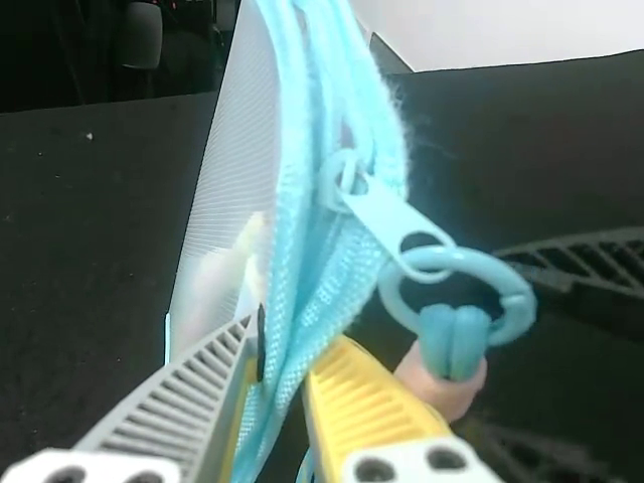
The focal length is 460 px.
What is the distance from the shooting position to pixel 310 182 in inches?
3.94

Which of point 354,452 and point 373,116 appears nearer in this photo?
point 354,452

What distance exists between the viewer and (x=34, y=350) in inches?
10.44

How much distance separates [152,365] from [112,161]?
193 mm

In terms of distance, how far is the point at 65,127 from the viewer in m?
0.41

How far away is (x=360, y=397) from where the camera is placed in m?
0.09

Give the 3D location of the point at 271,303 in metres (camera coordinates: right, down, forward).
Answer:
(-0.010, 0.016, 0.110)

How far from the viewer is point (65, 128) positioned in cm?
40.4

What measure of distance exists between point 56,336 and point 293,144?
0.787ft

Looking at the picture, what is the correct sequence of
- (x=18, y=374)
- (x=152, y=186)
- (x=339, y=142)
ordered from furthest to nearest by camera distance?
(x=152, y=186) > (x=18, y=374) > (x=339, y=142)

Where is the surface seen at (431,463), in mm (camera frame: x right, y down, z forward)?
(19, 36, 72)

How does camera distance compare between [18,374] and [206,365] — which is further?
[18,374]

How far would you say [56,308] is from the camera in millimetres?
284

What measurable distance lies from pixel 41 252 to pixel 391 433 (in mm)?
304

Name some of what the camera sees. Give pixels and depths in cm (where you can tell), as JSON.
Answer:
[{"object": "pink bead", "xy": [443, 386]}, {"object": "zipper slider", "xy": [397, 226], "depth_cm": 9.4}, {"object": "blue ring", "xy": [458, 292]}, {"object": "blue fabric", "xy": [232, 201]}]

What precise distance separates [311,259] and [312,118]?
0.03 metres

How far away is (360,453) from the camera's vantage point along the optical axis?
0.07 m

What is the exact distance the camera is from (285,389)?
0.357 feet
